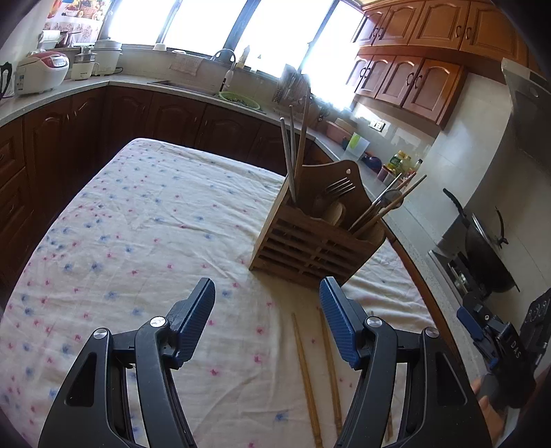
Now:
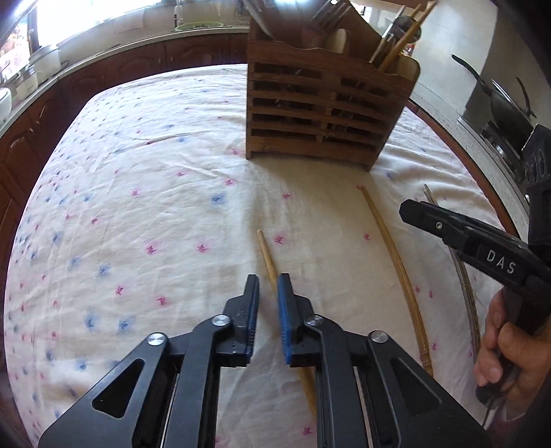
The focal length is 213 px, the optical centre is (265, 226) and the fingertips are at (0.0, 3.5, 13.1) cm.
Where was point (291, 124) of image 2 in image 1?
[285, 259]
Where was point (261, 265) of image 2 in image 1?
[245, 343]
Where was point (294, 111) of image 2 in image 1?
[290, 252]
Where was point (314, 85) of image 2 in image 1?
[309, 241]
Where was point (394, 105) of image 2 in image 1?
[359, 260]
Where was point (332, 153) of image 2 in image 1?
[306, 281]
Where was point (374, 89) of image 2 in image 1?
[348, 249]
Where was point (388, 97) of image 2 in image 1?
[356, 254]
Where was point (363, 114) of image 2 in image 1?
[335, 263]
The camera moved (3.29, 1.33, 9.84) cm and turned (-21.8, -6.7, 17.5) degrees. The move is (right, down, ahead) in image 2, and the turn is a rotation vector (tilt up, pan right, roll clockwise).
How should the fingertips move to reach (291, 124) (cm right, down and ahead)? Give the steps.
In image 1: (285, 259)
Lens distortion: too large to triangulate
Depth: about 17.2 cm
Right of the camera: about 2.3 cm
Down from the camera: about -9.0 cm
Offset = (right, down, depth) - fingertips = (2.3, -9.0, 17.2) - (0.0, 3.5, 13.1) = (2.3, -12.5, 4.1) cm
Would the fingertips close on that exact spot? no
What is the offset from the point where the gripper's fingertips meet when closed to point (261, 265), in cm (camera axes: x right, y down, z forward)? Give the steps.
In image 1: (245, 343)
Lens distortion: too large to triangulate
Depth: about 14.3 cm
Right of the camera = (x - centre x) * depth / focal length = (261 - 265) * 14.3 / 213 = -0.3 cm
Down from the camera = (y - centre y) * depth / focal length = (265 - 226) * 14.3 / 213 = 2.6 cm
Offset = (right, down, depth) - fingertips = (-0.3, 2.6, 14.3) - (0.0, 3.5, 13.1) = (-0.3, -0.9, 1.2) cm
Would the fingertips close on that exact spot? maybe
